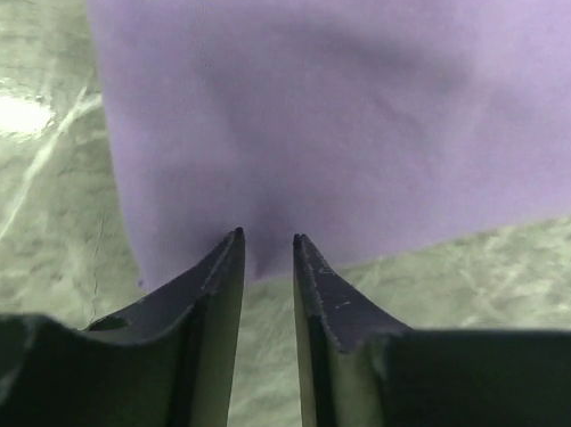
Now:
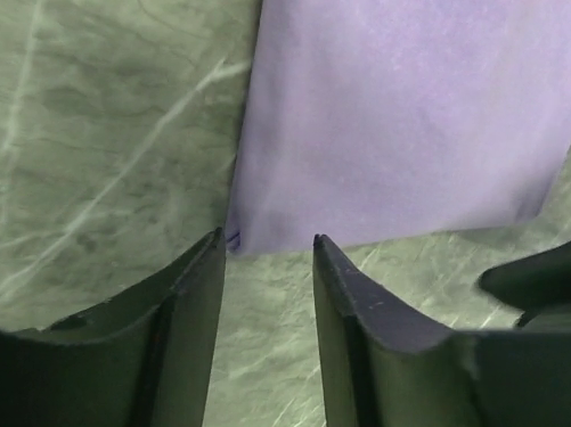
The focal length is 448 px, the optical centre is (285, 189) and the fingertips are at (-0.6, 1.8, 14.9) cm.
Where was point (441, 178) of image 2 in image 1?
[428, 177]
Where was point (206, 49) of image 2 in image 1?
[57, 81]
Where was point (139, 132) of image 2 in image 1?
[6, 188]
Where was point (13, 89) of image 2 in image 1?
out of view
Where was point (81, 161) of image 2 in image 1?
out of view
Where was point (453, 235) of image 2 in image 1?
[490, 240]
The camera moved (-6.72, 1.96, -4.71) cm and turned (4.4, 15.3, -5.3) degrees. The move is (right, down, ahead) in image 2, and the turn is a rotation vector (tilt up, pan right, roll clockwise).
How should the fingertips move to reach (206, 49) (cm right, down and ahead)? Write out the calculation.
Same point in image 1: (57, 81)
Lens distortion: small
Without the rotation = (57, 81) rotated by (-4.4, -15.3, 5.3) degrees = (-103, 69)
Disparity in x = -103 - 206 = -309 px
Pixels from centre = -103 - 285 = -388 px
Depth = (focal length * move right - pixels from centre * move ahead) / disparity = (448 * (-6.72) - (-388) * (-4.71)) / (-309) = (-3010.56 - 1827.48) / (-309) = -4838.04 / (-309) = 15.7 cm
Right of the camera = (x - centre x) * depth / focal length = (206 - 285) * 15.7 / 448 = -2.8 cm
Down from the camera = (y - centre y) * depth / focal length = (49 - 189) * 15.7 / 448 = -4.9 cm
Offset = (right, down, depth) - fingertips = (-2.8, -4.9, 15.7) - (-0.6, 1.8, 14.9) = (-2.2, -6.7, 0.8) cm
Would the fingertips close on that exact spot? no
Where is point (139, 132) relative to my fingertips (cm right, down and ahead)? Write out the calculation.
Same point in image 1: (6, 188)
Lens distortion: small
Without the rotation = (6, 188) rotated by (-4.4, -15.3, 5.3) degrees = (-199, 188)
Disparity in x = -199 - 139 = -338 px
Pixels from centre = -199 - 285 = -484 px
Depth = (focal length * move right - pixels from centre * move ahead) / disparity = (448 * (-6.72) - (-484) * (-4.71)) / (-338) = (-3010.56 - 2279.64) / (-338) = -5290.2 / (-338) = 15.7 cm
Right of the camera = (x - centre x) * depth / focal length = (139 - 285) * 15.7 / 448 = -5.1 cm
Down from the camera = (y - centre y) * depth / focal length = (132 - 189) * 15.7 / 448 = -2.0 cm
Offset = (right, down, depth) - fingertips = (-5.1, -2.0, 15.7) - (-0.6, 1.8, 14.9) = (-4.5, -3.8, 0.8) cm
Would the fingertips close on that exact spot? no
